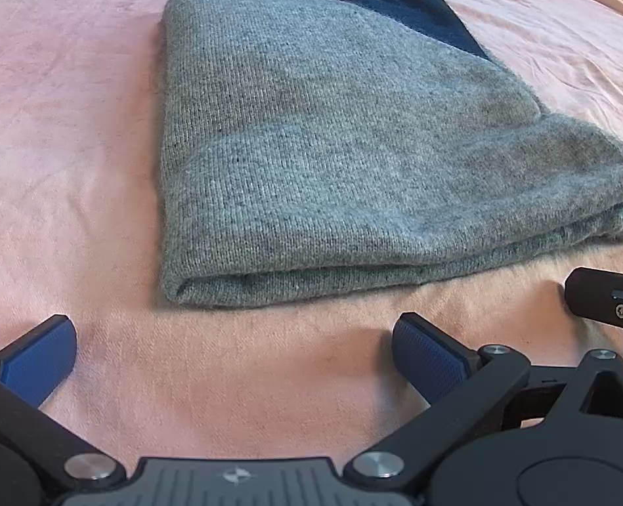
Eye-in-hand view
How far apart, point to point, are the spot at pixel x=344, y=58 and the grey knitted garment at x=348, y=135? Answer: ~4.9 cm
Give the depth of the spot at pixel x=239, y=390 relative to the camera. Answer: ~13.3 cm
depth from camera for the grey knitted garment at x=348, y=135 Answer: ~18.5 cm
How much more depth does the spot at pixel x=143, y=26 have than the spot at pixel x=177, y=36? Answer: ~9.5 cm
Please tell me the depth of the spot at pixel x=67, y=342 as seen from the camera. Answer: ~12.5 cm
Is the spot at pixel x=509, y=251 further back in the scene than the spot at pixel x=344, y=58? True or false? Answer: false
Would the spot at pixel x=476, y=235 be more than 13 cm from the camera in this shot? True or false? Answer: true
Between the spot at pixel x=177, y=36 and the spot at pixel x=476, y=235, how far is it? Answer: ~17.2 cm
